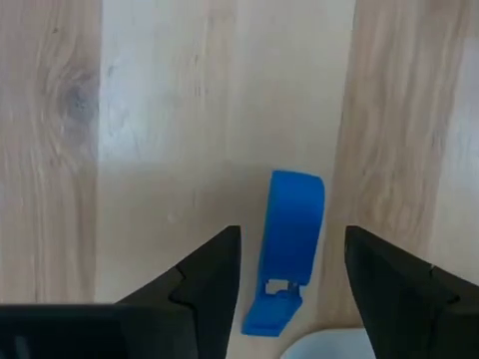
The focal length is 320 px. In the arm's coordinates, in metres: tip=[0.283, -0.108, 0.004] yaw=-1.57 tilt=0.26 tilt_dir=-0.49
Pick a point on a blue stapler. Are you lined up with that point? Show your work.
Blue stapler: pixel (285, 250)
Where the gripper would land: (294, 237)
Offset right in the image ≈ -0.002 m
Offset up in the image ≈ -0.004 m
Image right, in the arm's axes = (cos(yaw), sin(yaw)) = (cos(-1.57), sin(-1.57)) = (0.001, -1.000)
Image up, in the arm's axes = (-sin(yaw), cos(yaw)) = (1.000, 0.001)
Move = offset right · image right + offset up · image up = -0.002 · (0.001, -1.000) + (-0.004) · (1.000, 0.001) = (-0.004, 0.002) m
Goal = tip + move = (0.283, -0.108) + (-0.004, 0.002) = (0.279, -0.106) m
Distance to move = √((-0.004)² + 0.002²) = 0.004 m
Lined up (within 0.02 m)? 0.004 < 0.02, so yes
